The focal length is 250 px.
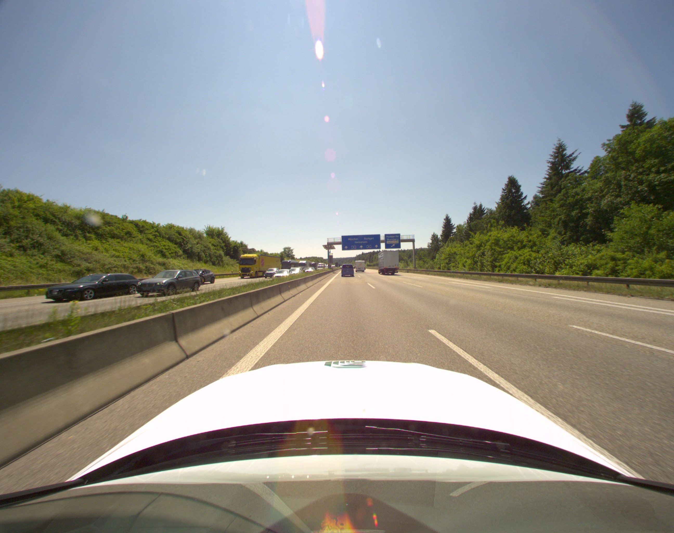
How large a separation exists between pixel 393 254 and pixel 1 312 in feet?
124

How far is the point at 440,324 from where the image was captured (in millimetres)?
6261

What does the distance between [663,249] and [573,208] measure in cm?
3610

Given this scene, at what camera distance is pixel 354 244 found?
60.1m

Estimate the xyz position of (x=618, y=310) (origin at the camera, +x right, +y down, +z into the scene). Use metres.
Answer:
(8.33, 1.35, 7.60)

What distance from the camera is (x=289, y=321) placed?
707 centimetres

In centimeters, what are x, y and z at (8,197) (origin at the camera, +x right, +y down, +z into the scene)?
(-3223, -647, 2436)

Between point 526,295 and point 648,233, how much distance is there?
12627 millimetres

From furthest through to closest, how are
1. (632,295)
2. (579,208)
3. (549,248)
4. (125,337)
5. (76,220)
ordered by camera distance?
1. (579,208)
2. (76,220)
3. (549,248)
4. (632,295)
5. (125,337)

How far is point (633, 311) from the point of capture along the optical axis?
7.38 metres

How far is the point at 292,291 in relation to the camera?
1321 cm

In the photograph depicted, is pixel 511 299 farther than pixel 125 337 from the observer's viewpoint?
Yes

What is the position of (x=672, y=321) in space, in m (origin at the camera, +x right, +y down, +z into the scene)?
(7.99, 1.34, 6.09)

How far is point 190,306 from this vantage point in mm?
4873

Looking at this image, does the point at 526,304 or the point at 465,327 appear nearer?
the point at 465,327

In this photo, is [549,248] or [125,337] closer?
[125,337]

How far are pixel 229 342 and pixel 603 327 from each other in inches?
325

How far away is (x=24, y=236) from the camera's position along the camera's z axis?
73.9 feet

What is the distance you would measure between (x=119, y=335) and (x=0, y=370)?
110 cm

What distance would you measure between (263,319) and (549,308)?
358 inches

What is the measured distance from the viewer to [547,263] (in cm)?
2160

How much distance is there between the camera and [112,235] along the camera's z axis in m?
33.7

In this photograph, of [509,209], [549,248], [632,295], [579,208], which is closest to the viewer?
[632,295]
